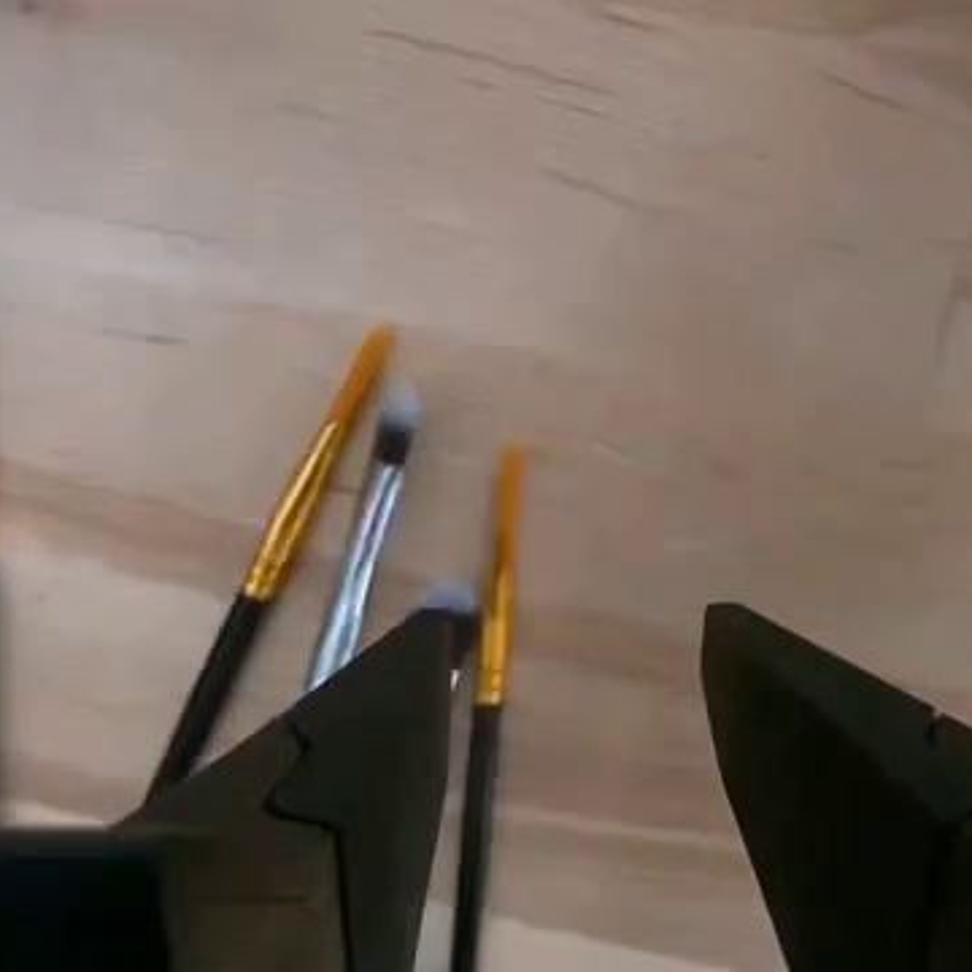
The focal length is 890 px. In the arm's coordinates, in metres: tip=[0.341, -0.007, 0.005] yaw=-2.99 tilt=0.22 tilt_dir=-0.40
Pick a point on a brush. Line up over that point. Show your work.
Brush: pixel (295, 511)
Where the gripper would land: (609, 587)
Offset right in the picture ≈ -0.046 m
Offset up in the picture ≈ 0.009 m
Picture right, in the arm's axes = (cos(yaw), sin(yaw)) = (cos(-2.99), sin(-2.99)) = (-0.989, -0.151)
Picture up, in the arm's axes = (-sin(yaw), cos(yaw)) = (0.151, -0.989)
Move = offset right × picture right + offset up × picture up = -0.046 × (-0.989, -0.151) + 0.009 × (0.151, -0.989) = (0.047, -0.002) m
New position = tip + move = (0.341, -0.007) + (0.047, -0.002) = (0.388, -0.009) m
Length of the move = √(0.047² + (-0.002)²) = 0.047 m
Already lined up (within 0.02 m)? 0.047 ≥ 0.02, so no
